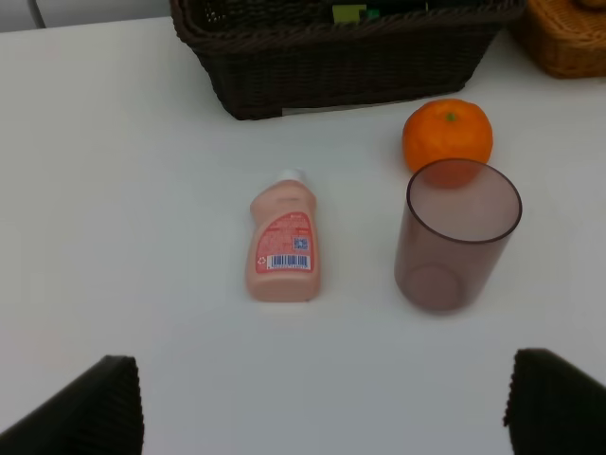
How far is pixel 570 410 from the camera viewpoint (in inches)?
3.84

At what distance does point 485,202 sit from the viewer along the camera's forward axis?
380mm

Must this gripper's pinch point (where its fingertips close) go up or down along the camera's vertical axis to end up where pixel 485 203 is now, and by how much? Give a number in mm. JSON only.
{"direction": "up", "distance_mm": 49}

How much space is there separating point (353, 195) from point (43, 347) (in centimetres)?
25.9

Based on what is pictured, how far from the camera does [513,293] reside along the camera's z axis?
42.7cm

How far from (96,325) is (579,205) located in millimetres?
390

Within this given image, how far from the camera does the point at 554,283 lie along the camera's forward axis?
0.433m

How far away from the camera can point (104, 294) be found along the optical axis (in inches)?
16.52

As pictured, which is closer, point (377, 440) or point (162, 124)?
point (377, 440)

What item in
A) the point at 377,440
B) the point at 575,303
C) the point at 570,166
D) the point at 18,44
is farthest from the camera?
the point at 18,44

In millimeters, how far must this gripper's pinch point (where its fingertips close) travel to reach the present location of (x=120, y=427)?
42

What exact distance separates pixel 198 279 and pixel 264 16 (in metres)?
0.323

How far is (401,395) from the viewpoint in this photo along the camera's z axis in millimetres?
378

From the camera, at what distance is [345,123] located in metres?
0.534

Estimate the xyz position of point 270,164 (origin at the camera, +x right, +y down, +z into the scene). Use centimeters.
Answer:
(-3.3, -5.8, 50.1)

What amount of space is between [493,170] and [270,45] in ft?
0.663

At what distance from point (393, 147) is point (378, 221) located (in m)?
0.086

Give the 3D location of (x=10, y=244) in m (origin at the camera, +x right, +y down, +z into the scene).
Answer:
(-0.228, 0.010, 0.444)

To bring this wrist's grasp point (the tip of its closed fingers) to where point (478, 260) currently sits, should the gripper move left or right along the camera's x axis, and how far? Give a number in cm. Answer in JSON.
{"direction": "right", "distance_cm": 10.0}

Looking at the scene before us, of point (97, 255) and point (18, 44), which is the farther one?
point (18, 44)

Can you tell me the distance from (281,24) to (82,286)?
0.347 m

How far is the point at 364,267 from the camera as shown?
439 mm

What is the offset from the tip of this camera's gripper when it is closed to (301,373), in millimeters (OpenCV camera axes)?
(-8, 66, 263)

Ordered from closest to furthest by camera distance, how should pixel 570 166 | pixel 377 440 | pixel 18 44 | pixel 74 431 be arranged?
pixel 74 431
pixel 377 440
pixel 570 166
pixel 18 44

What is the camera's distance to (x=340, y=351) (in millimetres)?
396

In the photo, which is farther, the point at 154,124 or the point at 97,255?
the point at 154,124

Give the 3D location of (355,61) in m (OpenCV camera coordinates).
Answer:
(0.041, -0.146, 0.494)
